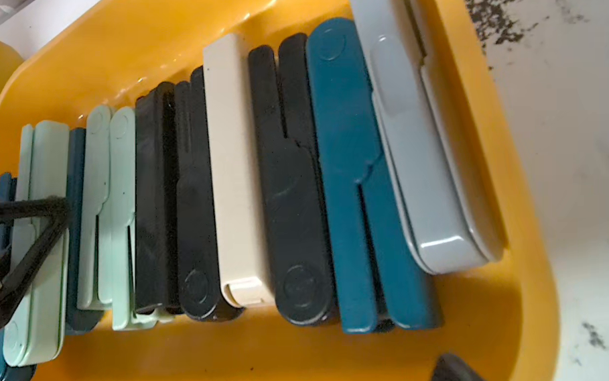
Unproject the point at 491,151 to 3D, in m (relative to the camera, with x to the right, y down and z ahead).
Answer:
(0.053, -0.012, 0.148)

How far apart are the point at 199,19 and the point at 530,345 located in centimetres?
24.3

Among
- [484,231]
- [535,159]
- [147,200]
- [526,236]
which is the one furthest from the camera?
[147,200]

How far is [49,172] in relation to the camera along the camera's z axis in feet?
0.96

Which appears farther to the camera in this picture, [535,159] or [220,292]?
[220,292]

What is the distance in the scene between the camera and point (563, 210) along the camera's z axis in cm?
20.5

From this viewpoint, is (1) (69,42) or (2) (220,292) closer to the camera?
(2) (220,292)

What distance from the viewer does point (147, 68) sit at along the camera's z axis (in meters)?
0.33

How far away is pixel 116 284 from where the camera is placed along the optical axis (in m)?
0.28

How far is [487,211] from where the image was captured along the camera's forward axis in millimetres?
187

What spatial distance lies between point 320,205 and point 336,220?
11mm

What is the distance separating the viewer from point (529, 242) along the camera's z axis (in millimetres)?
140

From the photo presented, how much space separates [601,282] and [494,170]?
0.08 m

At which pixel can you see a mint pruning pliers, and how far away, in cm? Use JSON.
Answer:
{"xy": [49, 155], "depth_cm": 29.5}

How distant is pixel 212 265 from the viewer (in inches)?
9.53

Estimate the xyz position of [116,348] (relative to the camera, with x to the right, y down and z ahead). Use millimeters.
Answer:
(-130, 101, 306)

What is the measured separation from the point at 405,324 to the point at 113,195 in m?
0.20

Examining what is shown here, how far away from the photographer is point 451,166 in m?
0.19
